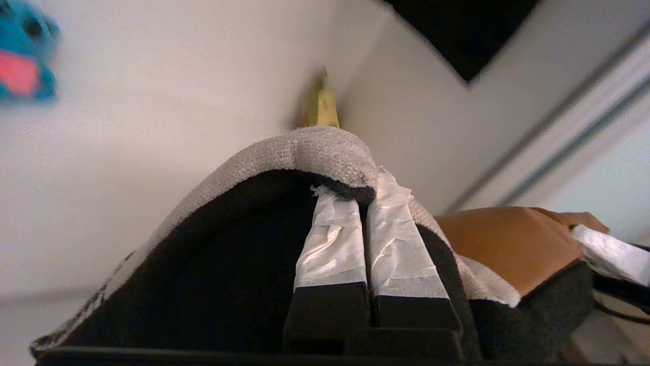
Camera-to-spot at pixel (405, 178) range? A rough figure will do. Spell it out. seventy-three centimetres
